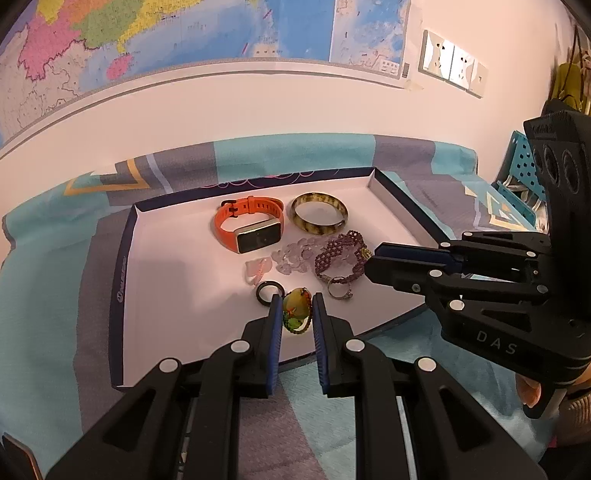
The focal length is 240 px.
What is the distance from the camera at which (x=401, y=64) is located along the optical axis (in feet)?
0.915

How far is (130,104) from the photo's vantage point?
0.204 meters

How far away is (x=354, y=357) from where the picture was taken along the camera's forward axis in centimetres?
7.1

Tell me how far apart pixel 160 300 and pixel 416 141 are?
477 mm

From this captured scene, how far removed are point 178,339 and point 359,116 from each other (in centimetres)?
37.8

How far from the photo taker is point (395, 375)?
0.215 feet

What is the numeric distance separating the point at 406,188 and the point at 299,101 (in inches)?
7.76

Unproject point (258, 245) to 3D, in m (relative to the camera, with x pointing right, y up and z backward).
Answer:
(-0.033, -0.005, -0.207)

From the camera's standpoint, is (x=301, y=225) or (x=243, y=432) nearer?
(x=243, y=432)

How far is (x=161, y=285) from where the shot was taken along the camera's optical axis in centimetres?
17.3

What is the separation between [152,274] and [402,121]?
17.44 inches

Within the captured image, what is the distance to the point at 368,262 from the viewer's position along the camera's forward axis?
0.144 metres

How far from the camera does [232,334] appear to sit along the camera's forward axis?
153 millimetres

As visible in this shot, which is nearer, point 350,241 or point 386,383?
point 386,383

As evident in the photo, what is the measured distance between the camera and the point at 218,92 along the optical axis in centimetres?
24.3

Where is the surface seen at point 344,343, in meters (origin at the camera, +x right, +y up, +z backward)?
(0.018, -0.037, -0.078)

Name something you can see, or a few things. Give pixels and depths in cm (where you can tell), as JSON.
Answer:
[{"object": "map", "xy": [178, 28]}, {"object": "yellow-green pendant", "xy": [297, 306], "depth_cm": 12.0}, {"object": "blue perforated bin", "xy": [517, 174]}, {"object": "tortoiseshell bangle", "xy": [320, 213]}, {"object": "white tray", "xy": [170, 285], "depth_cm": 17.4}, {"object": "black ring", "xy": [269, 292]}]

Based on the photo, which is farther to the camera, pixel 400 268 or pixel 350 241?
pixel 350 241
